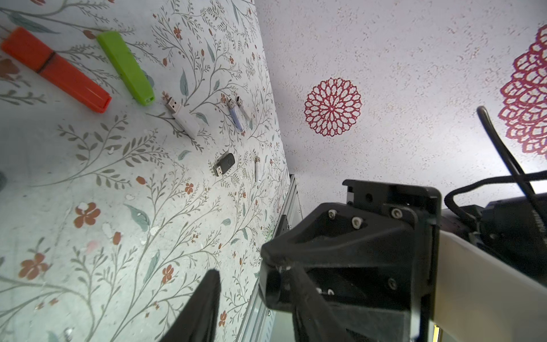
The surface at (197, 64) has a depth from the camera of 27.8 cm.
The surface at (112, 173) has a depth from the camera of 16.1 cm.
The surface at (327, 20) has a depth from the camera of 53.3 cm.
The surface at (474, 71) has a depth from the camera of 48.6 cm.
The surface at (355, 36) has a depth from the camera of 52.9 cm.
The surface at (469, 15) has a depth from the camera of 44.7 cm.
